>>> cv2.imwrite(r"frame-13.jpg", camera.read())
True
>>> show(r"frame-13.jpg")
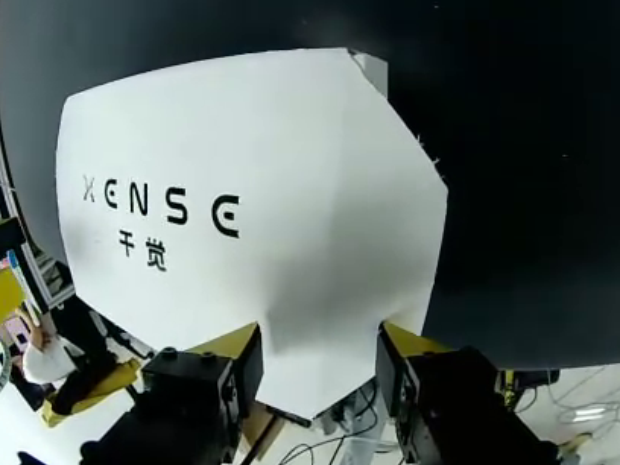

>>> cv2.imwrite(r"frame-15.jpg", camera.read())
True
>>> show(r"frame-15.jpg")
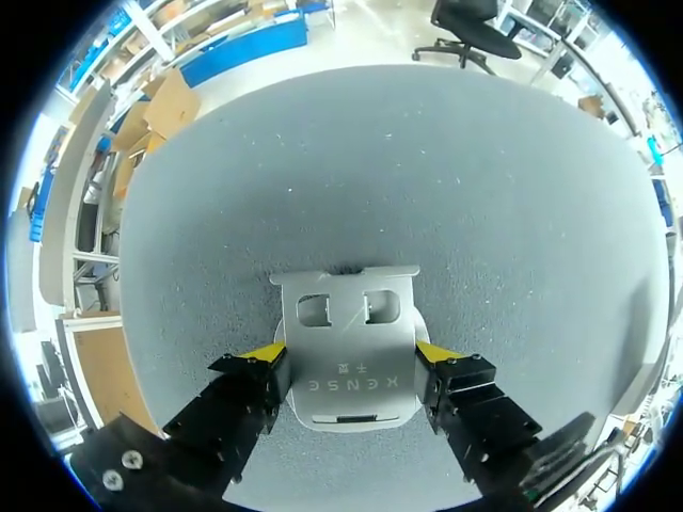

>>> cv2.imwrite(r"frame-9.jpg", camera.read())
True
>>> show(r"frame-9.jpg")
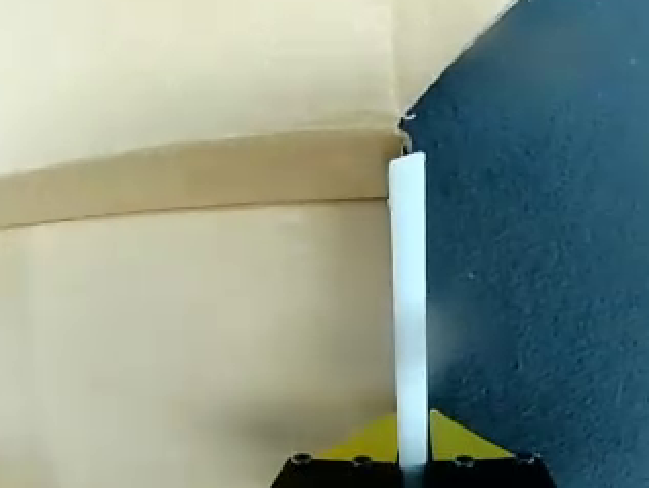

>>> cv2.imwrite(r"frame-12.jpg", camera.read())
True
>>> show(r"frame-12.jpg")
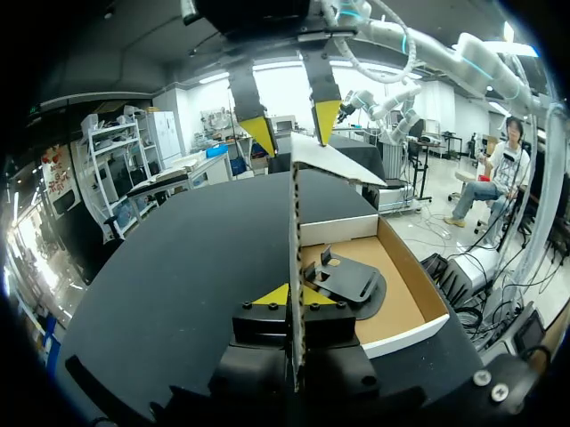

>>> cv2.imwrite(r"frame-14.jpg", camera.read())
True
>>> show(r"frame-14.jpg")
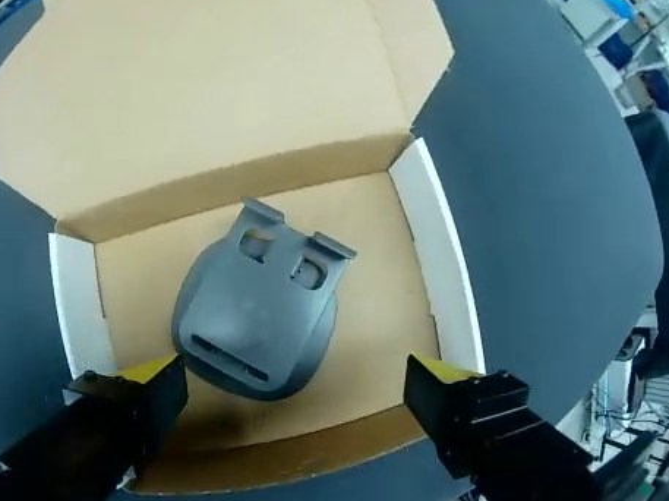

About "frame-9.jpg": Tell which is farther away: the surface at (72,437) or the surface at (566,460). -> The surface at (72,437)
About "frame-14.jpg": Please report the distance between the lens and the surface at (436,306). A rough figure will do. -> 7 in
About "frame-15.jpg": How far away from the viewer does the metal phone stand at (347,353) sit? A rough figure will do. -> 4 in
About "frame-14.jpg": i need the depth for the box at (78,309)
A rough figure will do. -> 5 in
